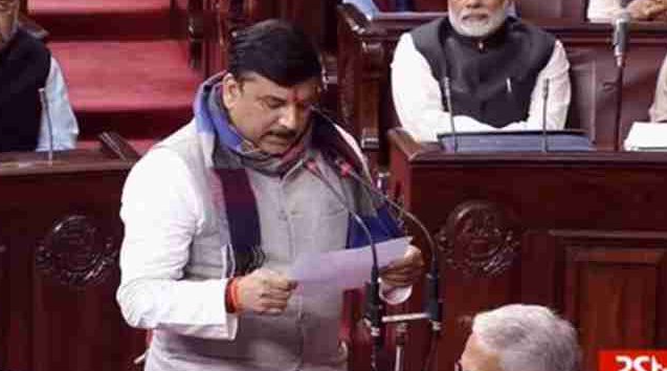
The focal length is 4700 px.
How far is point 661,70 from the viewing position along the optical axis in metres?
13.1

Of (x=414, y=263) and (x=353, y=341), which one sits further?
(x=353, y=341)

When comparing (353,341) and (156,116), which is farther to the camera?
(156,116)

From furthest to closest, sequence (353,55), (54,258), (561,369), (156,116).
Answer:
1. (156,116)
2. (353,55)
3. (54,258)
4. (561,369)

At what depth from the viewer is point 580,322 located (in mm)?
11270

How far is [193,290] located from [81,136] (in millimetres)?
7747

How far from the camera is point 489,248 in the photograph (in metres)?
11.3

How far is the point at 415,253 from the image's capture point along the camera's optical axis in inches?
333

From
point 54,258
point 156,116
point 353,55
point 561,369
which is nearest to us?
point 561,369

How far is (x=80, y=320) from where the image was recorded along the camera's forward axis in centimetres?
1092

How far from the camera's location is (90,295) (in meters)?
10.9

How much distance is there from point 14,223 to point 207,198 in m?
2.58

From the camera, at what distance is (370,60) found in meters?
13.2

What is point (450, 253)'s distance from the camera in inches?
444

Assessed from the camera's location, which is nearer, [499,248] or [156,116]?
[499,248]

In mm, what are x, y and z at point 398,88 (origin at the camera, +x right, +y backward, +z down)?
(174, -12587, -259)

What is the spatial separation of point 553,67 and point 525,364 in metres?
5.48

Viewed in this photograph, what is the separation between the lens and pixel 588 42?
525 inches

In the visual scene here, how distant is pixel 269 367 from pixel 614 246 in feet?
10.4

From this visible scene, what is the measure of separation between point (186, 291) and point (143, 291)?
9 centimetres

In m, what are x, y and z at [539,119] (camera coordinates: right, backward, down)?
(0.56, -12.68, -0.18)

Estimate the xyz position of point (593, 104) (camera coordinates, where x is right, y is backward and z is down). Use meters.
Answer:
(0.73, -13.28, -0.23)

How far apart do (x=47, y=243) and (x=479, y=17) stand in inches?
86.8
